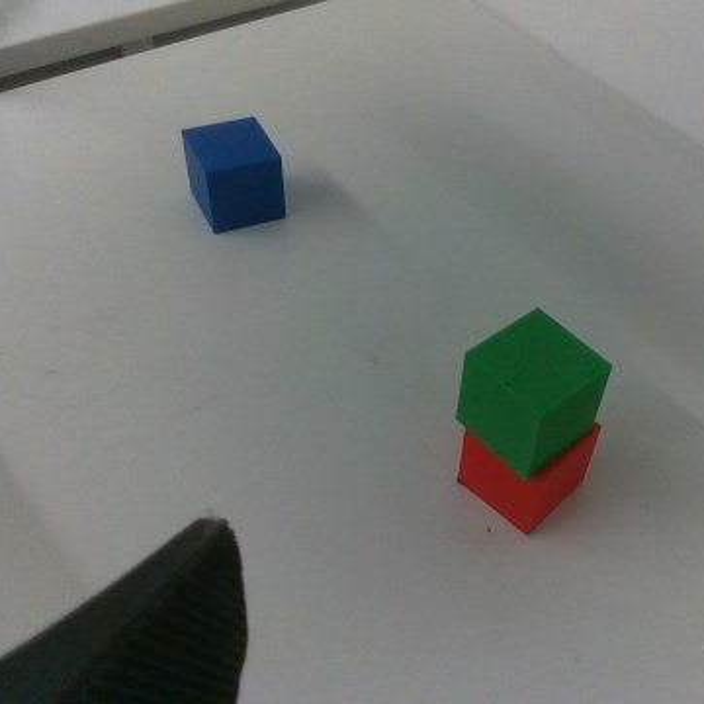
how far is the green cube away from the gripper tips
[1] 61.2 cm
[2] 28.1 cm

[2]

